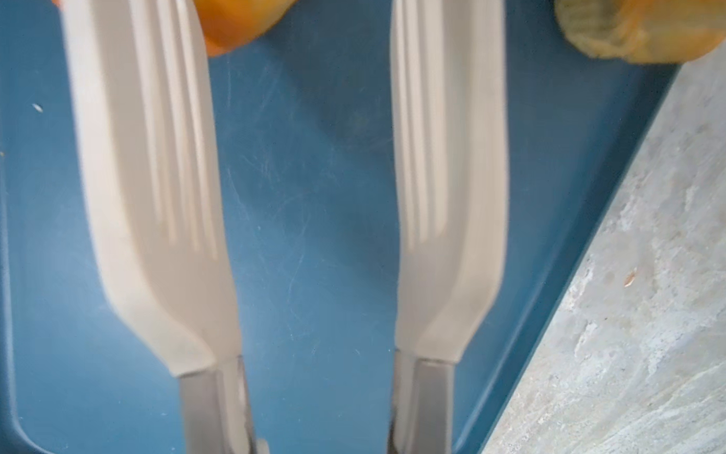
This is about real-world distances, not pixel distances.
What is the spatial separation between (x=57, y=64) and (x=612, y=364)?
342mm

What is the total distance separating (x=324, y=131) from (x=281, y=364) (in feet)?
0.352

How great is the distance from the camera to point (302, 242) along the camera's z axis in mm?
156

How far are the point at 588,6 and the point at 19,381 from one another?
27.1cm

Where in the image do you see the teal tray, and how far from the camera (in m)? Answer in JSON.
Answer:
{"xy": [311, 208], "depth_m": 0.154}

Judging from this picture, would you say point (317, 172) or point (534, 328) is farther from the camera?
point (534, 328)

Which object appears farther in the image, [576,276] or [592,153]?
[576,276]

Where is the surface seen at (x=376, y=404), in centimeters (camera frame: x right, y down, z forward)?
(0.7, 9.7, 19.7)

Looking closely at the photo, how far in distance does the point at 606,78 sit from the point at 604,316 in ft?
0.448

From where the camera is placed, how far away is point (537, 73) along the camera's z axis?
173 mm

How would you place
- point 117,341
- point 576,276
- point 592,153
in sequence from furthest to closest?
point 576,276 > point 592,153 > point 117,341

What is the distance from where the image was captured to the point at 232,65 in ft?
0.429

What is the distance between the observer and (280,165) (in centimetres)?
14.5

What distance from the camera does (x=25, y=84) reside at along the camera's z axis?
0.367 ft

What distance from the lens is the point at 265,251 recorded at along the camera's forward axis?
0.152 metres

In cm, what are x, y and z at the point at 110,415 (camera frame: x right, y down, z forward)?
(-12.4, 8.6, 14.9)

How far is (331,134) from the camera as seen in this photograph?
149 millimetres

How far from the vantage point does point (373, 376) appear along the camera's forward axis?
7.49 inches
